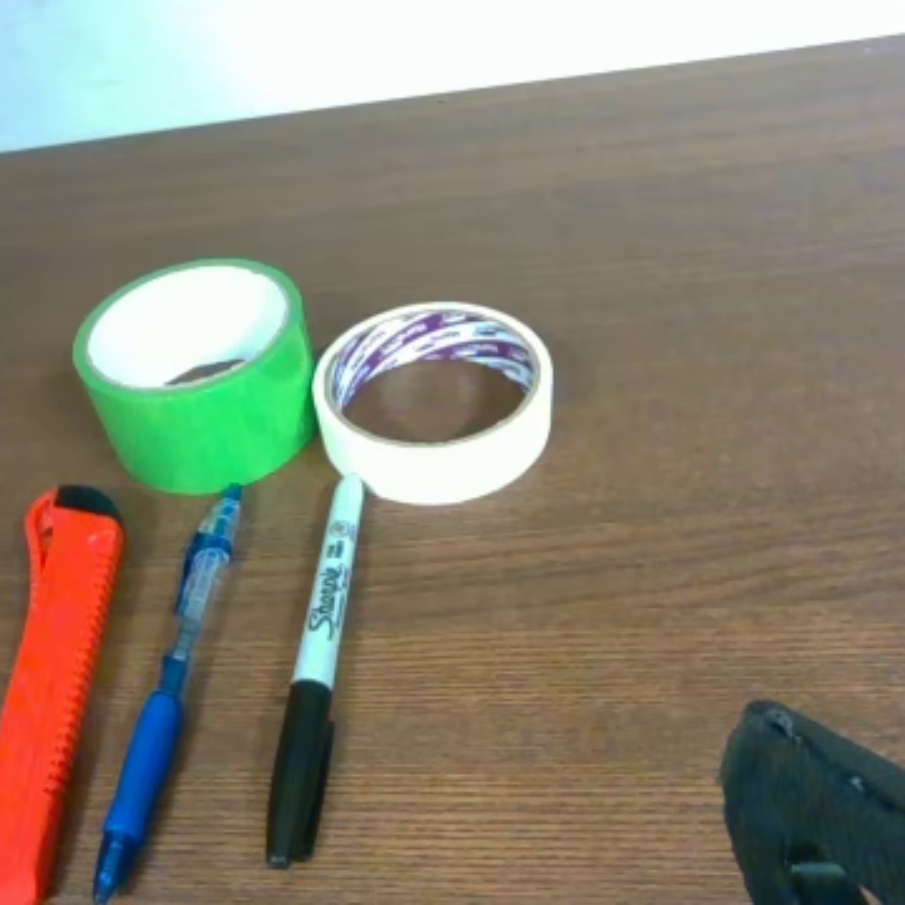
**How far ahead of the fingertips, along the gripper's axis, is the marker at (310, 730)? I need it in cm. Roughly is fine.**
10

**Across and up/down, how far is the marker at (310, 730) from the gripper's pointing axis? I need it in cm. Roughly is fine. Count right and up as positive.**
-1, -9

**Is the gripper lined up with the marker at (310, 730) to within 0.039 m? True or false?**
false

